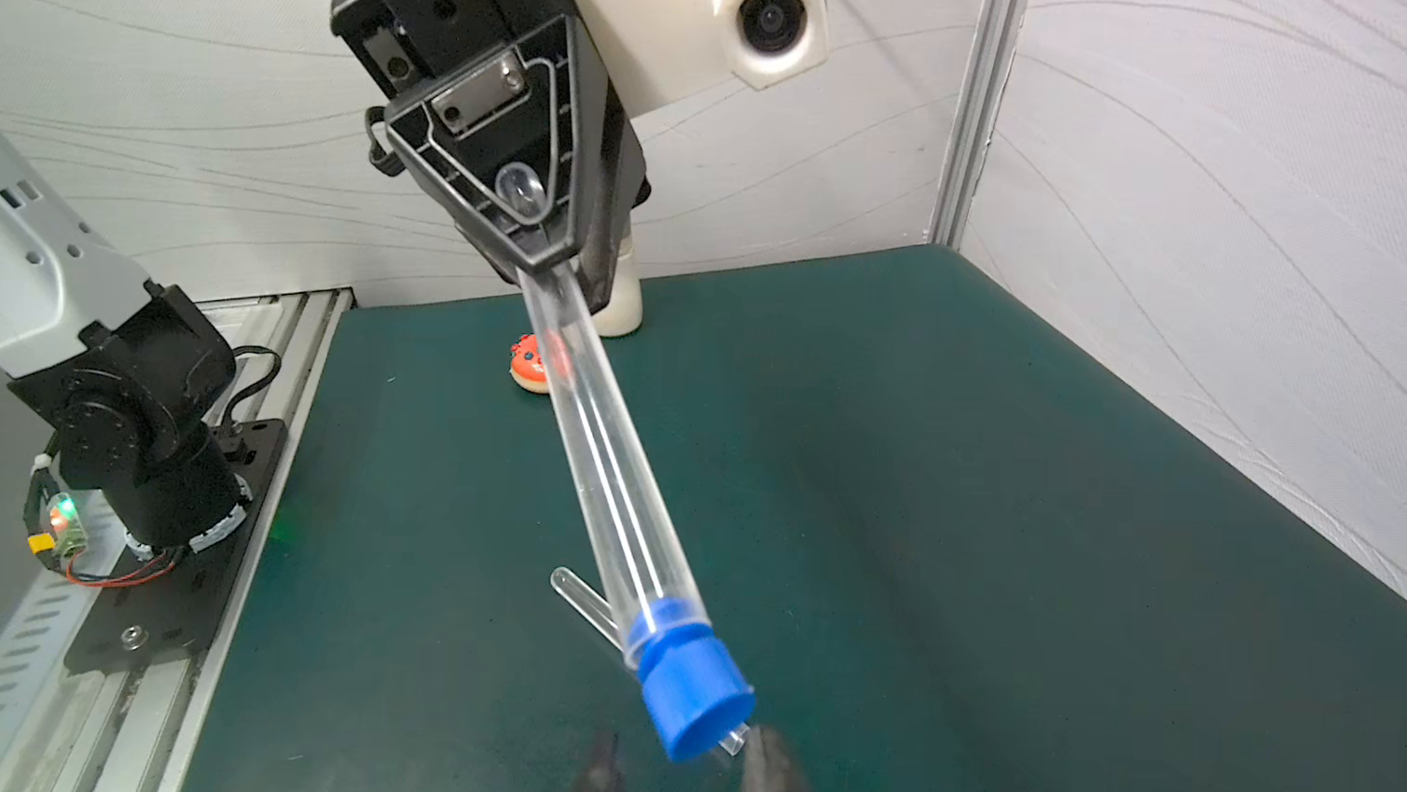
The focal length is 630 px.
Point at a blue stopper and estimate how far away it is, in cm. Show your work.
Position in the image: (696, 699)
Edge pixels: (643, 699), (725, 648)
Size in the image = √((725 - 643)² + (699 - 648)²) = 97 px
Actual size ≈ 1.5 cm
Distance from the camera = focal length · actual size / size in the image = 630 · 1.5 / 97 = 9.7 cm
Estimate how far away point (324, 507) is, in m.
0.452
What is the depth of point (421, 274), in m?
0.720
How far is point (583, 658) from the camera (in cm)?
36.8
